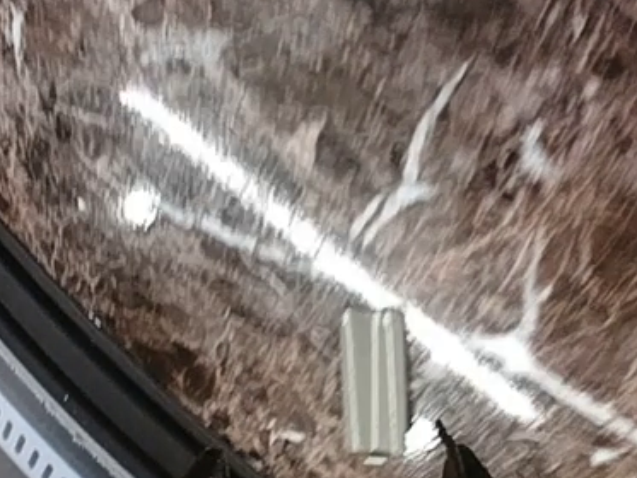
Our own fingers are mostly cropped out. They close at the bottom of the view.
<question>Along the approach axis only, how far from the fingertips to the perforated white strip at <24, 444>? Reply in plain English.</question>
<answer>The fingertips would draw even with the perforated white strip at <24, 444> after a forward move of 116 millimetres.</answer>
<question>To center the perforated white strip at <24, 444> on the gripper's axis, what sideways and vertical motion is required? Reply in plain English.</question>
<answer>The sideways and vertical offset from the gripper's axis to the perforated white strip at <24, 444> is 170 millimetres left and 161 millimetres down.</answer>
